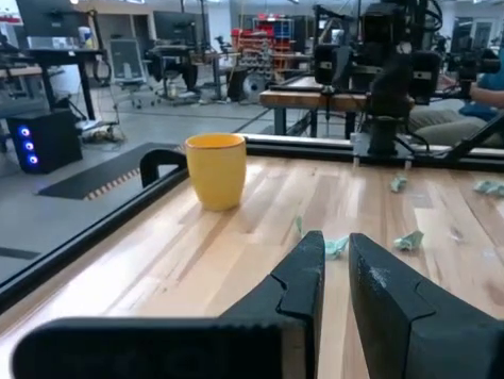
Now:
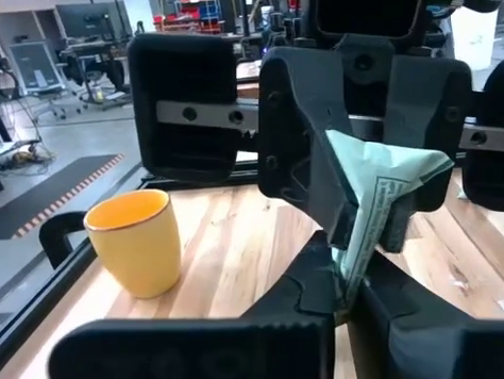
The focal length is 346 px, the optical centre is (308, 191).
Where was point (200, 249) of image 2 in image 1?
[256, 191]
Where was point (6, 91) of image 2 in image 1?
[101, 78]
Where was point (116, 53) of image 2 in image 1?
[194, 57]
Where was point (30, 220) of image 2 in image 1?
[100, 188]
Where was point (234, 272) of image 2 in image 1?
[280, 207]
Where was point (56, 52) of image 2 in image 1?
[144, 51]
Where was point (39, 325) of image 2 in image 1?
[139, 213]
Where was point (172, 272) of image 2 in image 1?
[236, 195]
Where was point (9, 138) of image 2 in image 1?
[93, 118]
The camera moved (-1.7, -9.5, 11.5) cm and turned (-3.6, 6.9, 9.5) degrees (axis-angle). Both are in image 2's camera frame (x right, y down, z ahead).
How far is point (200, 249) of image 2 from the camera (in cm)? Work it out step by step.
Same point in image 1: (256, 191)
Lens distortion: small
Without the rotation = (256, 191) rotated by (3.6, -6.9, -9.5) degrees = (211, 181)
Parallax in y = 181 - 249 = -68 px
Pixels from centre = 181 - 191 = -10 px
Depth = (focal length × move down - pixels from centre × move ahead) / parallax = (346 × (-9.5) - (-10) × 11.5) / (-68) = (-3287 - (-115)) / (-68) = -3172 / (-68) = 46.6 cm
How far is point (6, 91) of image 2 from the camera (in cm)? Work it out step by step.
Same point in image 1: (101, 78)
Lens distortion: small
Without the rotation = (101, 78) rotated by (3.6, -6.9, -9.5) degrees = (14, 86)
Parallax in x = 14 - 6 = 8 px, too small to triangulate
Estimated depth ≈ 412.4 cm
